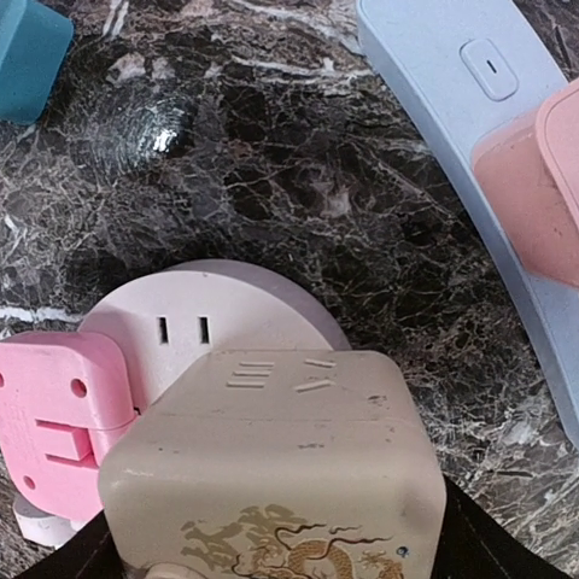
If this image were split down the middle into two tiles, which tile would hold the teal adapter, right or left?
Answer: Left.
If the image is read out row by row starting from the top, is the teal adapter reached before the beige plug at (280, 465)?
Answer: Yes.
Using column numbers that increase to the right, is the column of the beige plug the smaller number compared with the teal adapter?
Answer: No.
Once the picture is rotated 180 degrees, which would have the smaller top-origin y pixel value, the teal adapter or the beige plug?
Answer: The beige plug.
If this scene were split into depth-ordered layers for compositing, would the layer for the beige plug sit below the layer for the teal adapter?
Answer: No.
